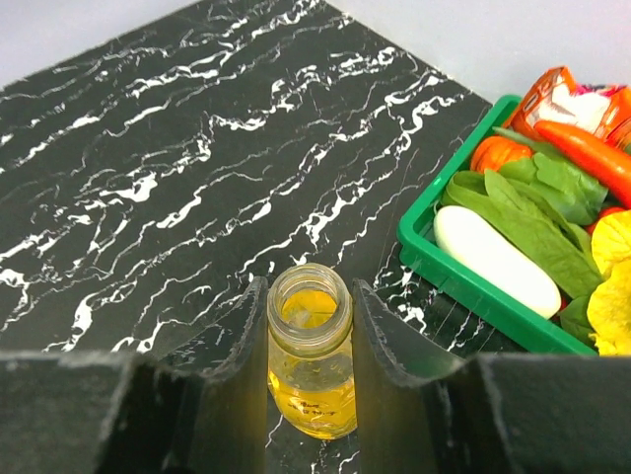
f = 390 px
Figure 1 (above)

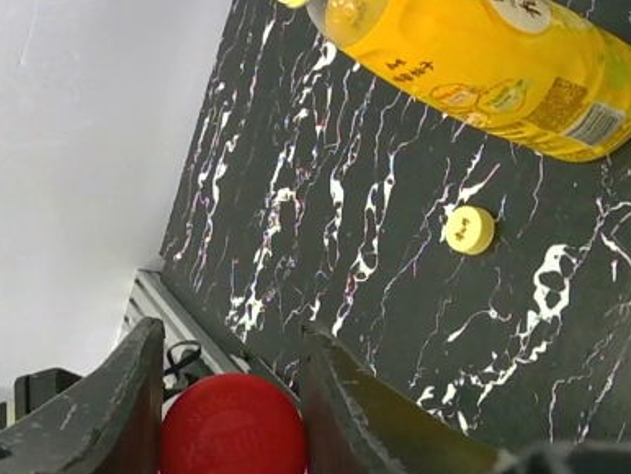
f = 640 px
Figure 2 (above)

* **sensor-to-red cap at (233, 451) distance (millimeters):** 121
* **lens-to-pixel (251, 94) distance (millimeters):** 699
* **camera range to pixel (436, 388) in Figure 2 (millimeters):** 431
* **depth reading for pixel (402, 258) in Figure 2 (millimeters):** 476
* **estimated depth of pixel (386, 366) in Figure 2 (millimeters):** 471
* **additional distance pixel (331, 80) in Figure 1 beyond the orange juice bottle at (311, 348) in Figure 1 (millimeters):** 386
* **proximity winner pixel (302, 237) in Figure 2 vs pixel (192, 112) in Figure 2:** pixel (302, 237) in Figure 2
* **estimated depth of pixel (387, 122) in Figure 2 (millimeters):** 514
